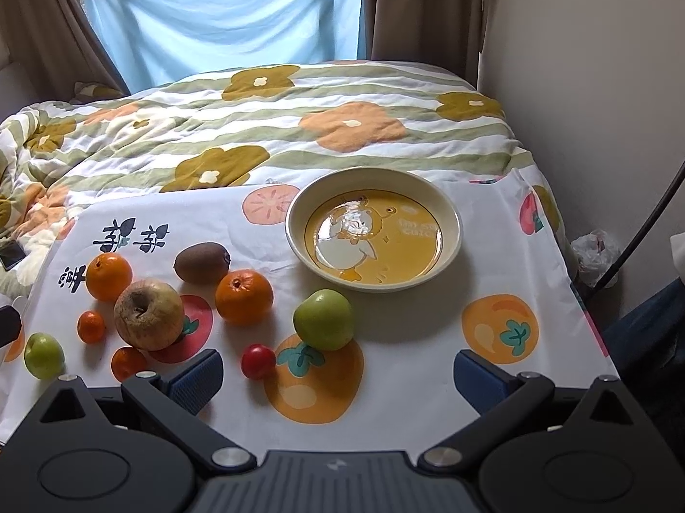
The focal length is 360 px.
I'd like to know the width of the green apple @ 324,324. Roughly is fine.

~5 centimetres

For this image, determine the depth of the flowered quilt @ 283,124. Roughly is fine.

~97 centimetres

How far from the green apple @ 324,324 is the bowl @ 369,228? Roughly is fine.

~16 centimetres

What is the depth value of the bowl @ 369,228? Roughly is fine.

~43 centimetres

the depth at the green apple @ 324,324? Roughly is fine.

~31 centimetres

